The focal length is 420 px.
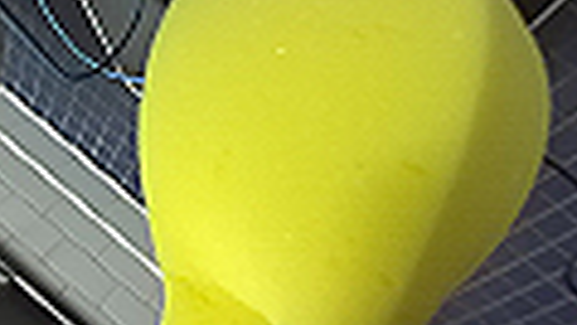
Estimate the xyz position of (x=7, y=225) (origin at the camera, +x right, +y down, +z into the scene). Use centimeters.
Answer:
(-75.2, 17.0, 106.3)

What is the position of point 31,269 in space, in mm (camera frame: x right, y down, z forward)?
(-662, 276, 1032)

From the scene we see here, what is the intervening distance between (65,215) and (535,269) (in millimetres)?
1131

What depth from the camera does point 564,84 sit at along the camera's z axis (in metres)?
0.575

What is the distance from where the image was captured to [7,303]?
0.954 m

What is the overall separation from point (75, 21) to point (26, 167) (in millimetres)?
640

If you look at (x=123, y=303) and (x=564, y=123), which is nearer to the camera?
(x=564, y=123)

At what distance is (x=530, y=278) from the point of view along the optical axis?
2.365 ft

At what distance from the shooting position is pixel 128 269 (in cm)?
117.1

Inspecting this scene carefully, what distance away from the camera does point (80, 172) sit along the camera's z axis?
4.190ft

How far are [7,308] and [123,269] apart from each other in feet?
0.977

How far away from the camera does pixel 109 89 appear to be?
0.915 m

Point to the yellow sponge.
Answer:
[336, 143]

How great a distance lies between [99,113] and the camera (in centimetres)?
96.3

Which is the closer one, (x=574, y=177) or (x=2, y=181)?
(x=574, y=177)

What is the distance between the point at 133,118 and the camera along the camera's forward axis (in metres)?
0.935

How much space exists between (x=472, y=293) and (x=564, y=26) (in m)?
0.456
